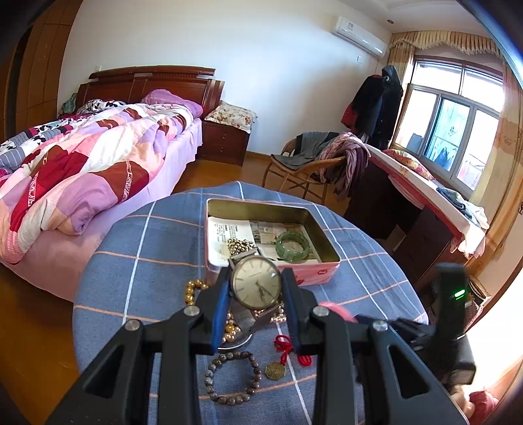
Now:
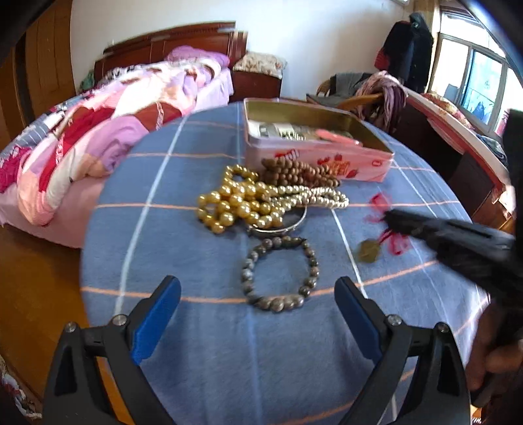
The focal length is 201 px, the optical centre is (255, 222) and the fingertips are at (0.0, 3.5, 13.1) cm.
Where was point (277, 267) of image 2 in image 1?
[230, 373]
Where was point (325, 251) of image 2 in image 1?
[267, 359]
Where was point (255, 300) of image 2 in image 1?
[216, 398]
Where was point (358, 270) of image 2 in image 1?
[294, 371]
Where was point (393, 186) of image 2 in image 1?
[338, 284]
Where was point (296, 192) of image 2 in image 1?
[246, 316]
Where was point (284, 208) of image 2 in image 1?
[235, 331]
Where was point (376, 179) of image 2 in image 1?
[321, 282]
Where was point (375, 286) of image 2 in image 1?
[308, 382]
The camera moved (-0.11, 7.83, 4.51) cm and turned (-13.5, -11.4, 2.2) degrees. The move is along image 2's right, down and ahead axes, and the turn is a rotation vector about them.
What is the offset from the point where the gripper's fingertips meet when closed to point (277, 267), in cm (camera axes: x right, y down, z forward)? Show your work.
Match in image 1: (230, 373)
Lens distortion: too large to triangulate
Estimated depth ~ 14.5 cm
Right of the camera = (x - centre x) * depth / focal length = (277 - 255) * 14.5 / 201 = 1.6 cm
Down from the camera = (y - centre y) * depth / focal length = (267 - 222) * 14.5 / 201 = 3.2 cm
Offset = (right, down, depth) - fingertips = (1.6, 3.2, 14.5) - (0.0, 3.5, 13.1) = (1.6, -0.3, 1.4) cm
If I closed now, would that point be between the fingertips? maybe
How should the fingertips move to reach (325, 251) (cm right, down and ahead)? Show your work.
Match in image 1: (267, 359)
Lens distortion: too large to triangulate
Estimated depth ~ 15.8 cm
Right of the camera ~ 5.8 cm
Down from the camera ~ 2.4 cm
Offset = (right, down, depth) - fingertips = (5.8, 2.4, 15.8) - (0.0, 3.5, 13.1) = (5.8, -1.1, 2.7) cm
If I closed now, would that point be between the fingertips? no
